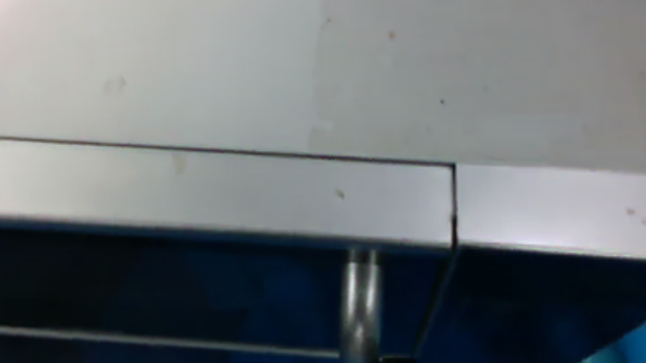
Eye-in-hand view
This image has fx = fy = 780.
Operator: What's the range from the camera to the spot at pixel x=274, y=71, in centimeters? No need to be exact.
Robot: It's roughly 23 cm from the lens.
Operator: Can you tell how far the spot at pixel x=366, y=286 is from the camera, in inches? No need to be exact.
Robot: 10 in from the camera.
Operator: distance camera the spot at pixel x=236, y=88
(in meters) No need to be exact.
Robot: Somewhere near 0.23 m.
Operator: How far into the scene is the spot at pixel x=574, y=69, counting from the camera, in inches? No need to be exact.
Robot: Roughly 9 in.
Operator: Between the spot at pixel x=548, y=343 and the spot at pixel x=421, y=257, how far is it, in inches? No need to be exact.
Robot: The distance is about 5 in.
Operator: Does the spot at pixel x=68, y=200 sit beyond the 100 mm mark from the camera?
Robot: yes
